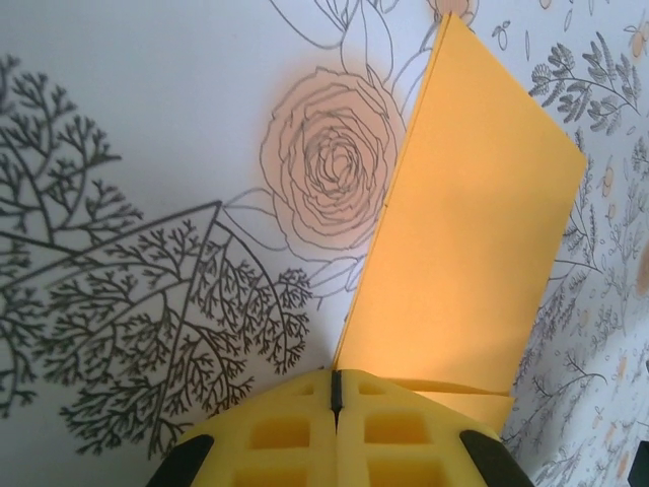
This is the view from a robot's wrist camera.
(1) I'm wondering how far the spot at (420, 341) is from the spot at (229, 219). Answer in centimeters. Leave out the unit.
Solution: 6.9
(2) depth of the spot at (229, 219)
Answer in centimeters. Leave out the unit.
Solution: 7.3
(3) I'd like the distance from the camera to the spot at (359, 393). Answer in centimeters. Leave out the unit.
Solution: 7.8
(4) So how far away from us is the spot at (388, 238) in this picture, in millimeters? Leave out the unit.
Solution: 100
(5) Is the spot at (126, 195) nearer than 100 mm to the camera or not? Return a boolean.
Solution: true
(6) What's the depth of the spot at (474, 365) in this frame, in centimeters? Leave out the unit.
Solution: 13.6
